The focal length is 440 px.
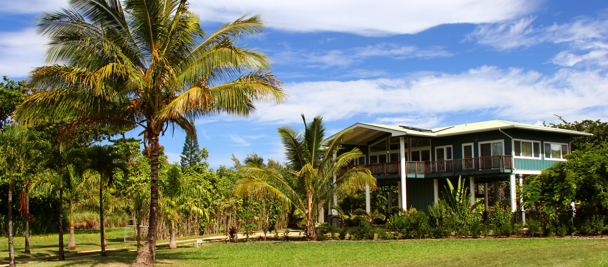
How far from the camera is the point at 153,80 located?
11.6 m

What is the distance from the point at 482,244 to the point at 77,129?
1375cm

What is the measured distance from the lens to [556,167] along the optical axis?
18.6 metres

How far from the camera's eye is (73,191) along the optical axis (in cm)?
1658

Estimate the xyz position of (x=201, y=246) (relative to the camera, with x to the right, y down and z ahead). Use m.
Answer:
(-4.23, 4.64, 18.11)

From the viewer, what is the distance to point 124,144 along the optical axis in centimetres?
2758

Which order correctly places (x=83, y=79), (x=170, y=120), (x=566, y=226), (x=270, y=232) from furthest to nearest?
(x=270, y=232)
(x=566, y=226)
(x=170, y=120)
(x=83, y=79)

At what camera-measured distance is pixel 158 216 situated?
20625mm

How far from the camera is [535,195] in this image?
18.6m

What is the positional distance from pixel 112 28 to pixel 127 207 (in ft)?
44.1

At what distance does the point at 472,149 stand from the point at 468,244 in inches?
413

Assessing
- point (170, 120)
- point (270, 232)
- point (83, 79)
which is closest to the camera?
point (83, 79)

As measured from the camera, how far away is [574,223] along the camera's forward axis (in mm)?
18031

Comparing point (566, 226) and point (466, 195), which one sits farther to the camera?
point (466, 195)

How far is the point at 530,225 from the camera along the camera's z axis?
18.2m

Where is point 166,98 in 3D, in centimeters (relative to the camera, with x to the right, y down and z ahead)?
(-389, -99, 1248)

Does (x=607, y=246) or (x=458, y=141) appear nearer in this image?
(x=607, y=246)

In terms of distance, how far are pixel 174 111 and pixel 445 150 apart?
19032 mm

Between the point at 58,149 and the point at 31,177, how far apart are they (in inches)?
108

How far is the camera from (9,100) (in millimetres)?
25812

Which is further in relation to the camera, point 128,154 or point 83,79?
point 128,154

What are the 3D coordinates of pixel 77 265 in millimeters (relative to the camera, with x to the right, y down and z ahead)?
(-6117, 3568, 11891)

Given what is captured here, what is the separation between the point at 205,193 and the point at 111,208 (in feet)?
13.1
